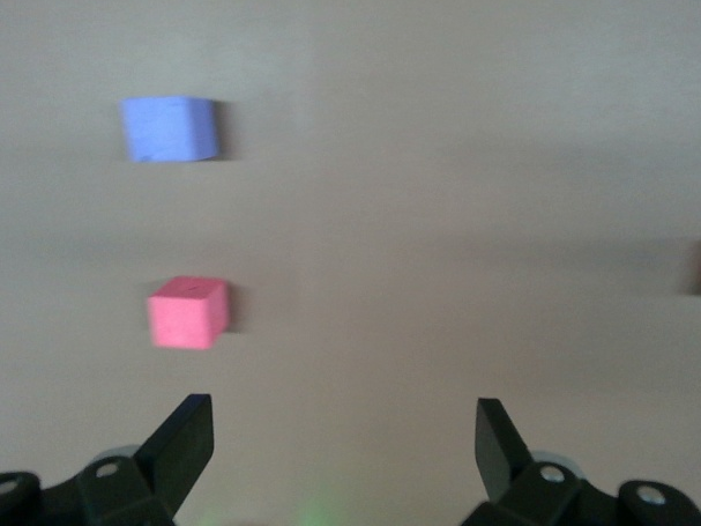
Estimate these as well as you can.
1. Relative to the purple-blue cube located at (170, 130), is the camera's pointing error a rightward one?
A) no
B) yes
B) yes
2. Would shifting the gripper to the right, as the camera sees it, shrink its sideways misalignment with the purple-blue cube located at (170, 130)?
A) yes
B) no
B) no
